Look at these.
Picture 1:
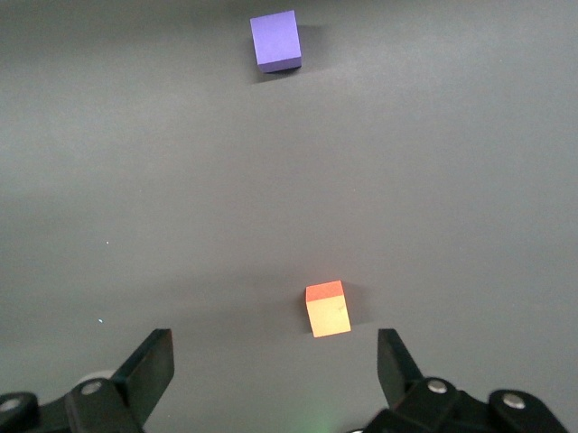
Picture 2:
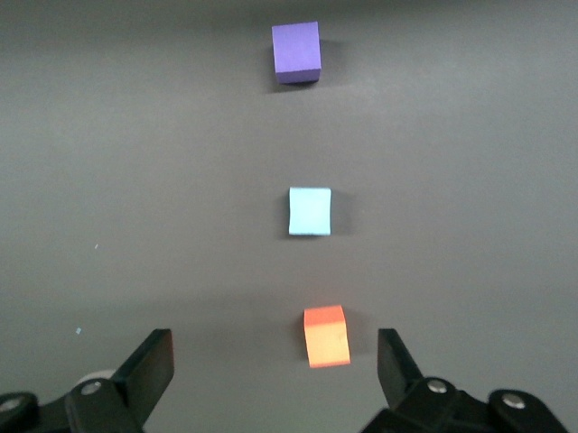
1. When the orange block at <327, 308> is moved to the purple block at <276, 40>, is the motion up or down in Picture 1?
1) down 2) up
2
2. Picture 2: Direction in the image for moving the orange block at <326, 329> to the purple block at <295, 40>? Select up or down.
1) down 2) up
2
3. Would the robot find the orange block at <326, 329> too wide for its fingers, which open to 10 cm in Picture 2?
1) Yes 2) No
2
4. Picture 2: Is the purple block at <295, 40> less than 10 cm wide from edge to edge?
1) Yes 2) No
1
